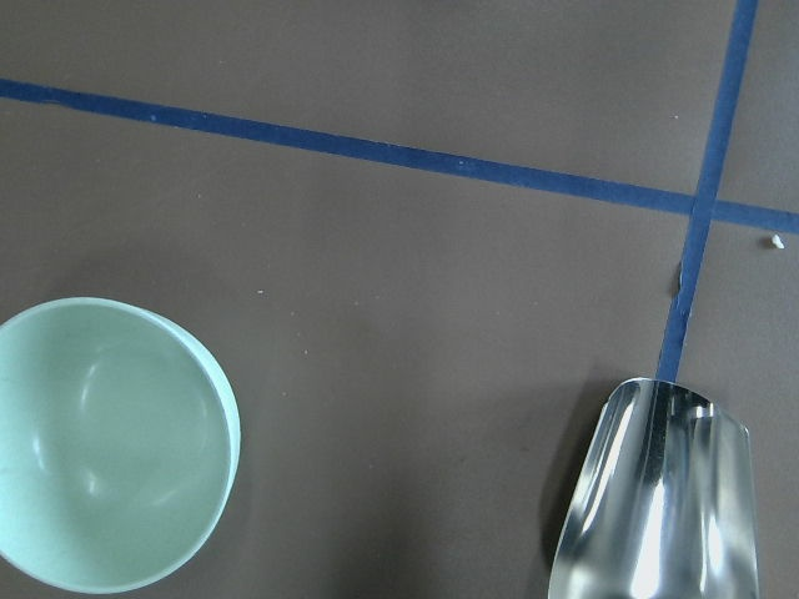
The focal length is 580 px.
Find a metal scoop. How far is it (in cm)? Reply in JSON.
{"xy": [658, 527], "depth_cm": 27.3}
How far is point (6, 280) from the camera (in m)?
0.32
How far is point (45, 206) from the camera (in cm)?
31.4
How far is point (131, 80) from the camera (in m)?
0.31
